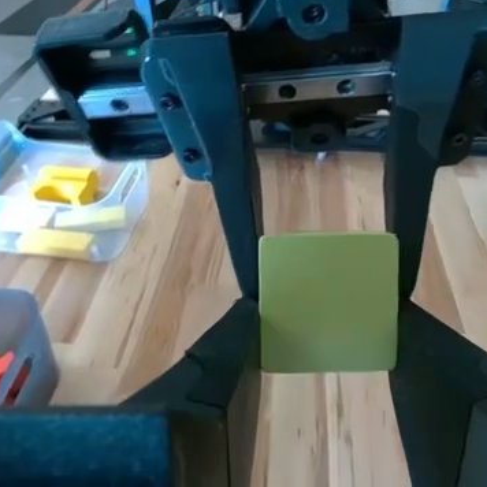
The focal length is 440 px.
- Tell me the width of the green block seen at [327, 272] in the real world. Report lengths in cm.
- 2.9 cm wide.
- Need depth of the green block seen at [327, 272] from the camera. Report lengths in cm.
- It's roughly 9.5 cm from the lens.
